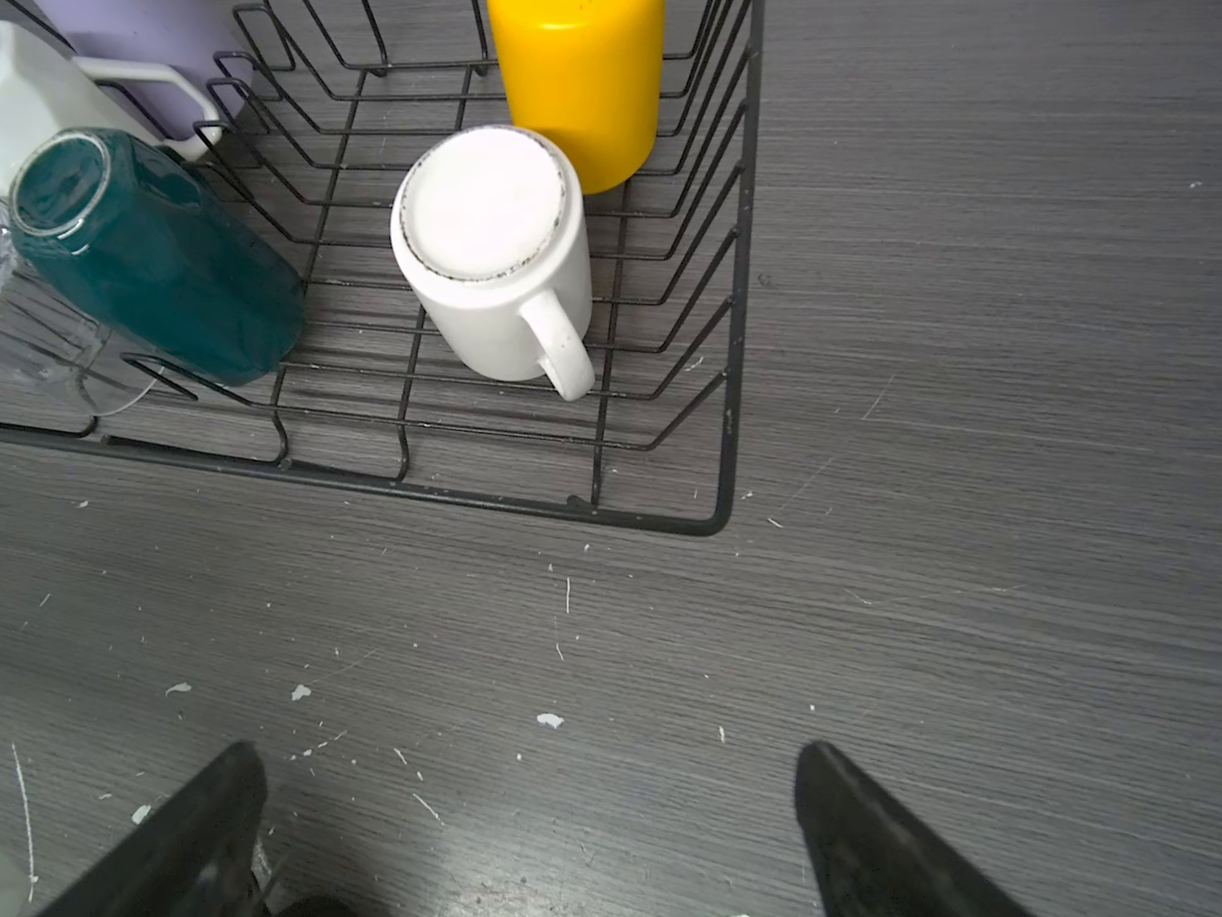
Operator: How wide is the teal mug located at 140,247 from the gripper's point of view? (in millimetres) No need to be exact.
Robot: 71 millimeters
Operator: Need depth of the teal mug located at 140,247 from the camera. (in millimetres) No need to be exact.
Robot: 229 millimeters
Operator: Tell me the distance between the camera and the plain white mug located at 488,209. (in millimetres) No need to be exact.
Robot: 226 millimeters
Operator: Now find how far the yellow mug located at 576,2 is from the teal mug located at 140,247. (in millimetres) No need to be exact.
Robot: 202 millimeters
